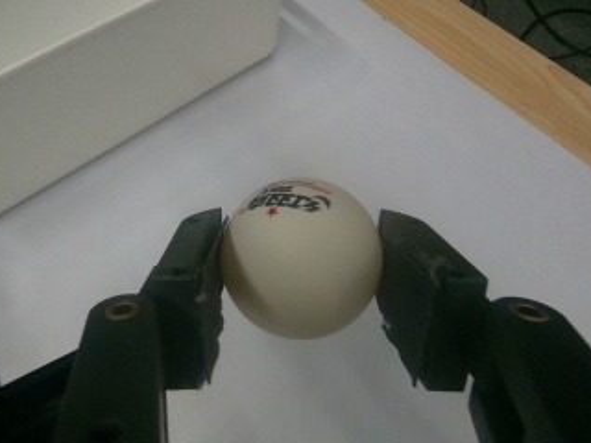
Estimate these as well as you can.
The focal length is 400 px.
**Question:** In this image, which is closer: the point at (106, 205) or the point at (333, 414)?
**Answer:** The point at (333, 414), it seems.

**Question:** Determine the additional camera distance of the point at (150, 185) over the point at (133, 34). Use mm. Roughly is fine.
**Answer:** By about 53 mm.

**Question:** How far away does the point at (538, 78) sit from the point where this was shot, in mm? Roughly is fine.
**Answer:** Its depth is about 361 mm.

**Question:** is the camera less than 100 mm away from the point at (471, 85)
Reply YES or NO.
**Answer:** NO

**Question:** Where along the depth axis is the point at (353, 122), counting from the camera, in mm? Roughly is fine.
**Answer:** Close to 300 mm.

